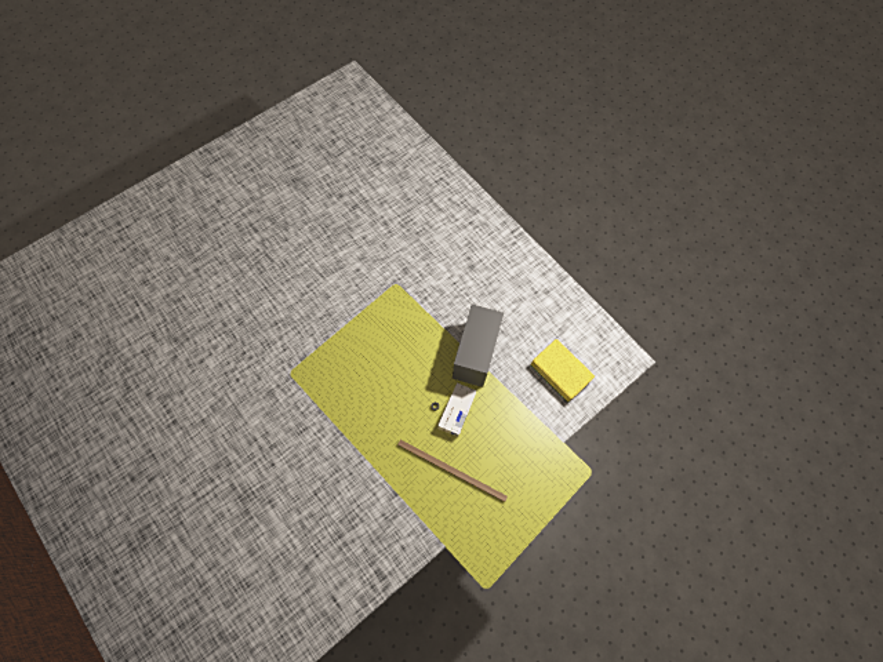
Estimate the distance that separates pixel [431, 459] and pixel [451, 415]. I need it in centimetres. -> 9.6
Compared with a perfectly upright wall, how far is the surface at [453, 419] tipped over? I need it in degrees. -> 74
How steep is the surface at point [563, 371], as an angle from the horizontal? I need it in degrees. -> 0
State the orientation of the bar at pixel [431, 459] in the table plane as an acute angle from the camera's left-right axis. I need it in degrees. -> 27
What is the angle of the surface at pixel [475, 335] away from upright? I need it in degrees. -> 90
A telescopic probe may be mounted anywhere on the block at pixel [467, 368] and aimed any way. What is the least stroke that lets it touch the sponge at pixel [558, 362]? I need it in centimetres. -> 8.4
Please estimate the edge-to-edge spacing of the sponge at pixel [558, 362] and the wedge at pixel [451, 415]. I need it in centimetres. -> 12.9
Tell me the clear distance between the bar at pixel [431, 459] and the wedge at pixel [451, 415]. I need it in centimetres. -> 5.5
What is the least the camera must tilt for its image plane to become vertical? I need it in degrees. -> 69
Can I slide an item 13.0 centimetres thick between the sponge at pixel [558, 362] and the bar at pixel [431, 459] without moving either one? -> yes
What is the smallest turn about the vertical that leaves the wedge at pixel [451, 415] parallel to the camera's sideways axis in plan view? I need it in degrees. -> 68
